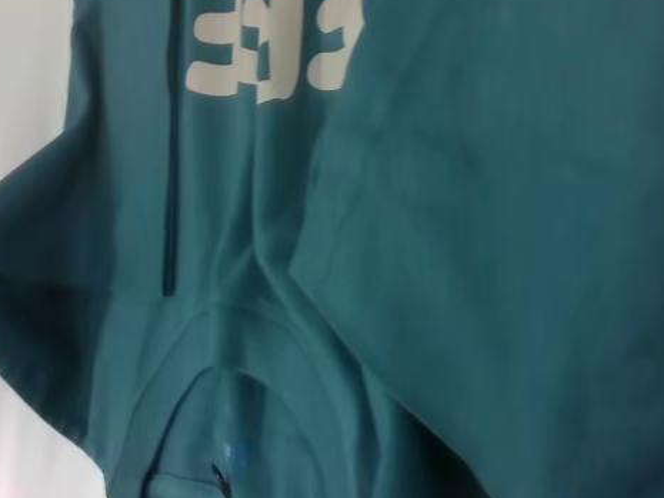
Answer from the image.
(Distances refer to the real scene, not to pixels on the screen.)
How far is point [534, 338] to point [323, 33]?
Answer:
The distance is about 14.6 cm.
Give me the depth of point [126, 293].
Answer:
43.2 cm from the camera.
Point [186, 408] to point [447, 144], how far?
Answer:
They're about 19.5 cm apart.
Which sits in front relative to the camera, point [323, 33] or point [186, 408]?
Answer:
That would be point [323, 33].
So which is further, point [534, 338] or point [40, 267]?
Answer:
Point [40, 267] lies farther out.
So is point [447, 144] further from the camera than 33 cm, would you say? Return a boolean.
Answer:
false
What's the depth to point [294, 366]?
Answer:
About 31.4 cm.
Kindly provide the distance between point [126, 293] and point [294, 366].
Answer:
Somewhere around 14.9 cm.
